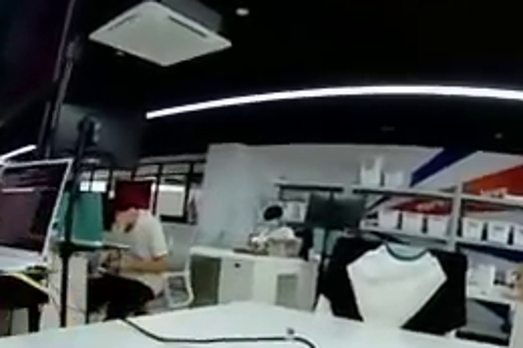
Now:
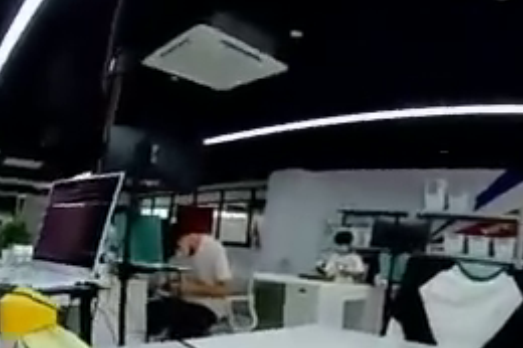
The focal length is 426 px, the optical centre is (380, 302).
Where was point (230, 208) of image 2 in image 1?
[167, 180]
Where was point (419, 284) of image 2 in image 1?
[347, 263]
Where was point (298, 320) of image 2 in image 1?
[233, 296]
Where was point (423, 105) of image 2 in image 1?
[364, 84]
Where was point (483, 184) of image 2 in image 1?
[420, 161]
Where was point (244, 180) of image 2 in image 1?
[183, 153]
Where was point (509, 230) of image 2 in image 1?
[444, 207]
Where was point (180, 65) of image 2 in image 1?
[125, 40]
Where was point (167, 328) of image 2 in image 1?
[106, 305]
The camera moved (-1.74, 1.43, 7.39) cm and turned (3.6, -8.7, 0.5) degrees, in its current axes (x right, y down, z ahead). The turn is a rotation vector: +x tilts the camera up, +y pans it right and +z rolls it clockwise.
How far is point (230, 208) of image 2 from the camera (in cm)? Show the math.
Match in image 1: (167, 180)
Lens distortion: too large to triangulate
Depth by eye ≈ 611.5 cm
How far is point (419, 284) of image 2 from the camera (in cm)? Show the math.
Match in image 1: (347, 263)
Lens distortion: small
Corrected for the turn = (347, 263) rotated by (-3.6, 8.7, -0.5) degrees = (412, 290)
Disparity in x = 412 − 419 = -7 px, too small to triangulate
Depth by eye ≈ 132.6 cm
